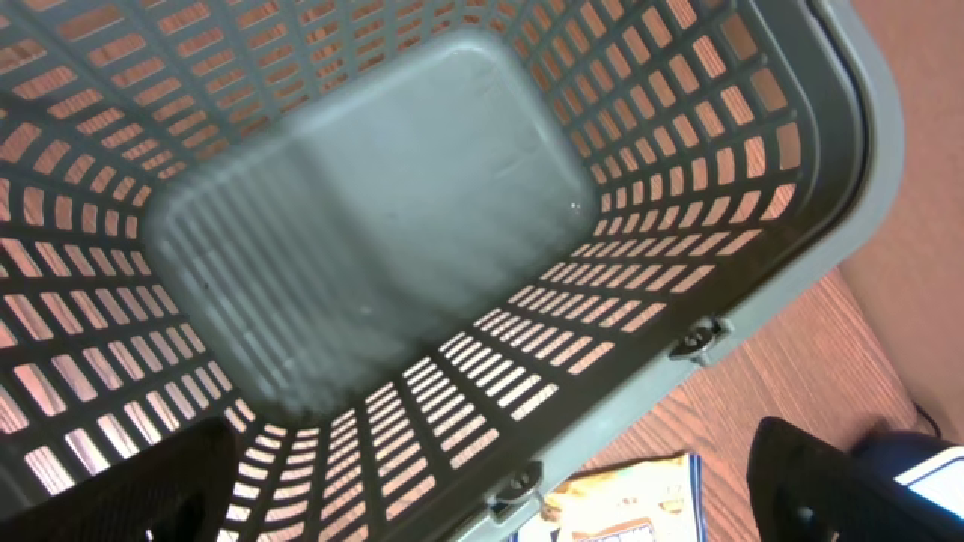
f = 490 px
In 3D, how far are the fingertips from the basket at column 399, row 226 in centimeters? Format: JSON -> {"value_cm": 35.0}
